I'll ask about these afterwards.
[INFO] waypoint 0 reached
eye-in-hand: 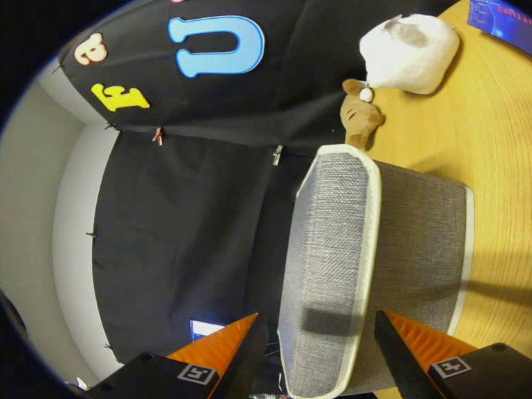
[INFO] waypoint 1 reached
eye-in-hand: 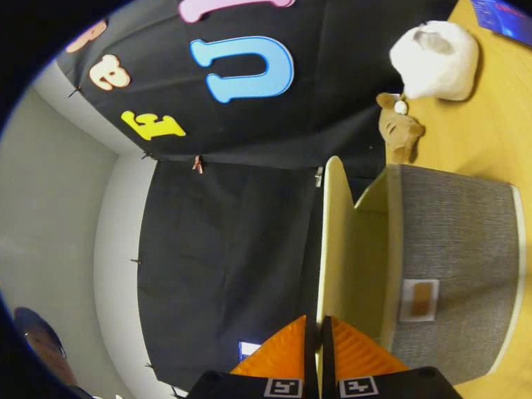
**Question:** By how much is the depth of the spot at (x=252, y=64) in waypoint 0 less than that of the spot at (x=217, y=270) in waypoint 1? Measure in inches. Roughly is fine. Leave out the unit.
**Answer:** 20

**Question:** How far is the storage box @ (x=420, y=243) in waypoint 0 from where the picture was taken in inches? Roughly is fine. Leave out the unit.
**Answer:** 6

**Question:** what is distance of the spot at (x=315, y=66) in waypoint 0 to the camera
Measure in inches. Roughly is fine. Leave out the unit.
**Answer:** 23

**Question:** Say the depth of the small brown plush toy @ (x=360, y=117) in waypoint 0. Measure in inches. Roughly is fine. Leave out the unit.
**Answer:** 18

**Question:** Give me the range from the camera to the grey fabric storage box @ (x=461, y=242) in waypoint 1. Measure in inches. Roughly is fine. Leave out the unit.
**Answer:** 5

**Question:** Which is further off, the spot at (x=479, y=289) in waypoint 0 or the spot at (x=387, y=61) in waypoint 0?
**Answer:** spot at (x=387, y=61) in waypoint 0

